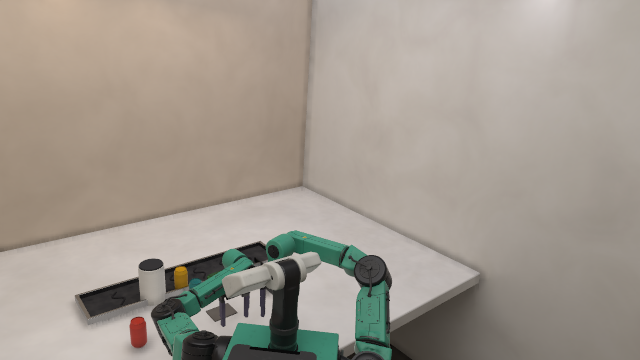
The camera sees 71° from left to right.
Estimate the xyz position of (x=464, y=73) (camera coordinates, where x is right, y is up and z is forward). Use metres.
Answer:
(0.674, 0.496, 2.100)

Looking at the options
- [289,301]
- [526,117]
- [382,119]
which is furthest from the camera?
[382,119]

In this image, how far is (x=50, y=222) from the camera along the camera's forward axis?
221.4 cm

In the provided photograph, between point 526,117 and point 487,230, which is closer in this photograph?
point 526,117

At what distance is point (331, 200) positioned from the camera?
299.1 centimetres

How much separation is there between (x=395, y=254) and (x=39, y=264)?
168.1 centimetres

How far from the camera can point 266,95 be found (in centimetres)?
280.7

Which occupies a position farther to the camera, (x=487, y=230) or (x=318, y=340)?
(x=487, y=230)

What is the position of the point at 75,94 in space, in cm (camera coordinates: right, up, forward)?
(-115.2, 40.3, 212.1)

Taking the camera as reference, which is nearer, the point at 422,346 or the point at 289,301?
the point at 289,301

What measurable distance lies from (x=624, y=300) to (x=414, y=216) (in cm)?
102.1

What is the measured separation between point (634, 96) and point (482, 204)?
76.2 cm

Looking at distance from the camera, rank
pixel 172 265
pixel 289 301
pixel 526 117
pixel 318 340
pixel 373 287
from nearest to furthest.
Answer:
pixel 289 301 → pixel 318 340 → pixel 373 287 → pixel 526 117 → pixel 172 265

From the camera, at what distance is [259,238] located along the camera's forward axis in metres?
2.40

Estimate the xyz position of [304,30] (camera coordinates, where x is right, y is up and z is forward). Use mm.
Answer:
(-98, 945, 2848)

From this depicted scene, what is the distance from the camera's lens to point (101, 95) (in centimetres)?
219.6

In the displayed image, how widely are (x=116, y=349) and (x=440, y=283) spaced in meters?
1.37

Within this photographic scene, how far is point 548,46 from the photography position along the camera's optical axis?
1.80m

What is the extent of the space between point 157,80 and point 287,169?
1.07 metres

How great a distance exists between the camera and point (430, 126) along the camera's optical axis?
2295 millimetres

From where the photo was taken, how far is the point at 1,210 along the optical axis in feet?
6.77

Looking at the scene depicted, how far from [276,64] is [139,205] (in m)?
1.16

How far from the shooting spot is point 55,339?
1578mm
